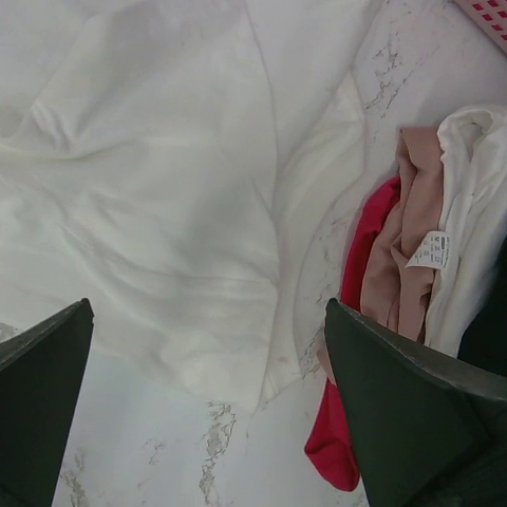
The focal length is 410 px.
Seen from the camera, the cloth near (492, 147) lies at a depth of 237 mm.
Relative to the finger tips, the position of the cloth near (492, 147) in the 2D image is higher.
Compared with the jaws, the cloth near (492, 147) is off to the right.
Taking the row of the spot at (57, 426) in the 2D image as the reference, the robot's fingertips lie above it.
